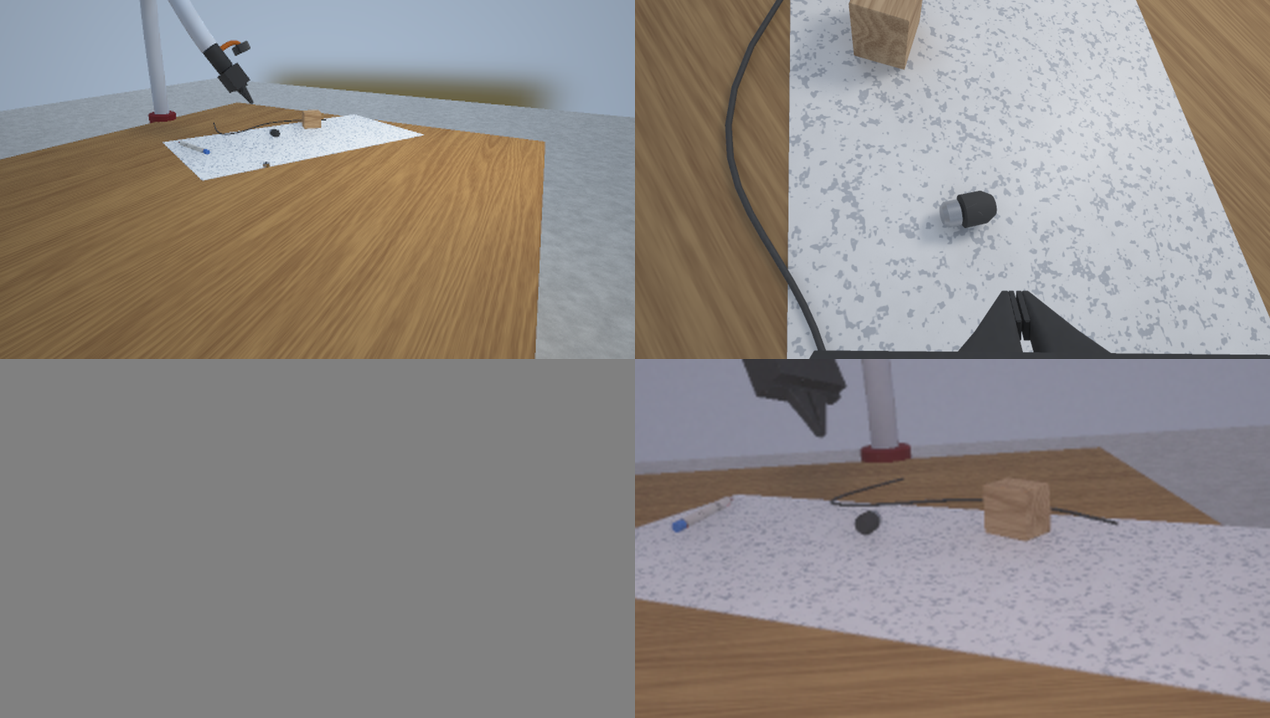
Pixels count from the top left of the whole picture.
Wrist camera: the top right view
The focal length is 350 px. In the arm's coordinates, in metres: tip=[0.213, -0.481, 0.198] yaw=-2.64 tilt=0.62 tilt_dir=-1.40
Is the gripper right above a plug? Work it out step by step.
Plug: at (968, 209)
Spot straight below the gripper: (959, 304)
Error right in the image ~ 0.002 m
Error up in the image ~ 0.057 m
Image right, in the arm's axes = (cos(yaw), sin(yaw)) = (cos(-2.64), sin(-2.64)) = (-0.877, -0.481)
Image up, in the arm's axes = (-sin(yaw), cos(yaw)) = (0.481, -0.877)
Move = error right * image right + error up * image up = 0.002 * (-0.877, -0.481) + 0.057 * (0.481, -0.877) = (0.026, -0.051) m
Target = tip + move = (0.213, -0.481) + (0.026, -0.051) = (0.239, -0.532) m
Length of the move = sqrt(0.026**2 + (-0.051)**2) = 0.057 m
Lined up (within 0.02 m)? 0.057 >= 0.02, so no
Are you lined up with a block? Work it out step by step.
Block: at (884, 29)
Spot straight below the gripper: (959, 304)
Error right in the image ~ -0.061 m
Error up in the image ~ 0.182 m
Image right, in the arm's axes = (cos(yaw), sin(yaw)) = (cos(-2.64), sin(-2.64)) = (-0.877, -0.481)
Image up, in the arm's axes = (-sin(yaw), cos(yaw)) = (0.481, -0.877)
Move = error right * image right + error up * image up = -0.061 * (-0.877, -0.481) + 0.182 * (0.481, -0.877) = (0.141, -0.130) m
Target = tip + move = (0.213, -0.481) + (0.141, -0.130) = (0.354, -0.611) m
Length of the move = sqrt(0.141**2 + (-0.130)**2) = 0.192 m
Lined up (within 0.02 m)? 0.192 >= 0.02, so no
